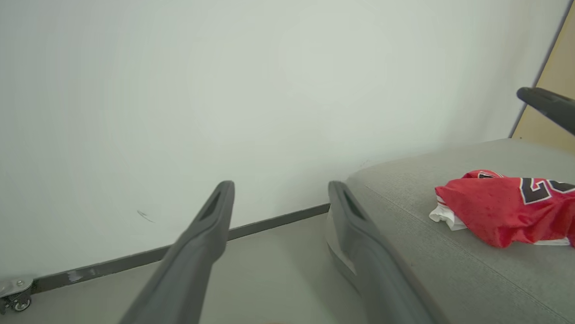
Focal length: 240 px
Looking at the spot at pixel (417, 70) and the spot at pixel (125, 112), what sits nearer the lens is the spot at pixel (125, 112).
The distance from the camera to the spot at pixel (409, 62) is 88.8 cm.
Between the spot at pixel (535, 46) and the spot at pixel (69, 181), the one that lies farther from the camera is the spot at pixel (535, 46).
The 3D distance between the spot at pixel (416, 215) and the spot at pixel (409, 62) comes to 66.1 cm.
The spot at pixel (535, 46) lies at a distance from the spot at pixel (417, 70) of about 111.6 cm.
